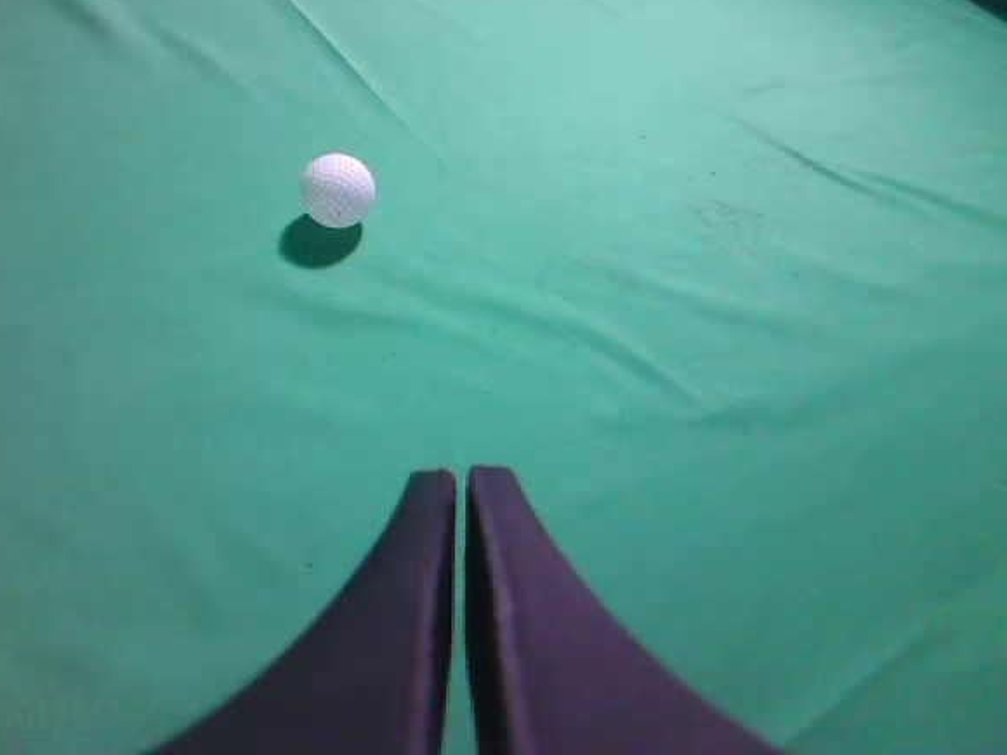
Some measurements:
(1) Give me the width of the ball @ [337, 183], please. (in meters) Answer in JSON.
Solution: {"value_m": 0.037}
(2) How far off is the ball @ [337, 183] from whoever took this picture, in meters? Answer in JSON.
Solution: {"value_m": 0.441}
